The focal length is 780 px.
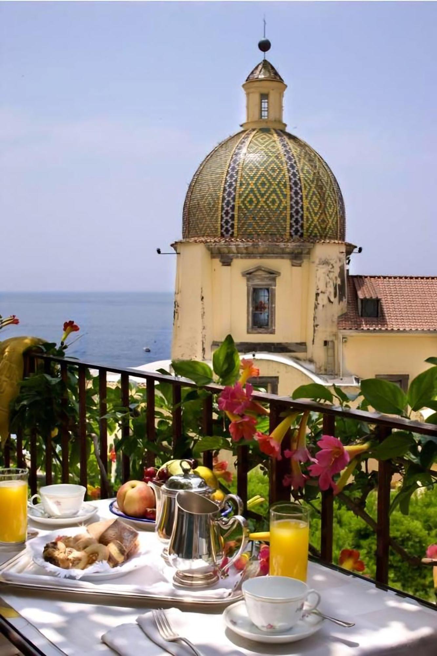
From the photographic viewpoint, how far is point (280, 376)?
21203 mm

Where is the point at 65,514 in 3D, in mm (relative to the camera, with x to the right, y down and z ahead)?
(-404, 492, 2053)

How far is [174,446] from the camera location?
8.42 feet

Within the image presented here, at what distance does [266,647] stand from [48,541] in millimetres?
663

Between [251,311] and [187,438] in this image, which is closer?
[187,438]

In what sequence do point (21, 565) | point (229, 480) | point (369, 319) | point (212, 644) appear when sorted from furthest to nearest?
point (369, 319) > point (229, 480) > point (21, 565) > point (212, 644)

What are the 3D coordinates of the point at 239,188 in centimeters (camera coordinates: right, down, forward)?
(62, -411, 2289)

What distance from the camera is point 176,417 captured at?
2.60 m

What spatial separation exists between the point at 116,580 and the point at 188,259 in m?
22.1

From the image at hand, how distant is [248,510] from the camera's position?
87.7 inches

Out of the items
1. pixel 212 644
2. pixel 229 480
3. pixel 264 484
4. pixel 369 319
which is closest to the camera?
pixel 212 644

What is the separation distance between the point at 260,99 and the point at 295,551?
24464 millimetres

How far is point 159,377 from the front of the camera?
2559 mm

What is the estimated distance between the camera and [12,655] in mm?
1990

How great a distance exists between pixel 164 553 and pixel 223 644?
35 centimetres

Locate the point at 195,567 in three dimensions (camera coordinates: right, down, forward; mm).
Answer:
(-47, 488, 1585)

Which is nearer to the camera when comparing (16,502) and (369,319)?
(16,502)

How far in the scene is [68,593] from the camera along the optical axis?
1.53 m

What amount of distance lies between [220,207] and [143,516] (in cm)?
2152

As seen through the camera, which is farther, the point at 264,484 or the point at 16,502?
the point at 264,484

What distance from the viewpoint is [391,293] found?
24078mm

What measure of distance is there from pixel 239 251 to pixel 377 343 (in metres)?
4.90

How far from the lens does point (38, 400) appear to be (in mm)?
3361
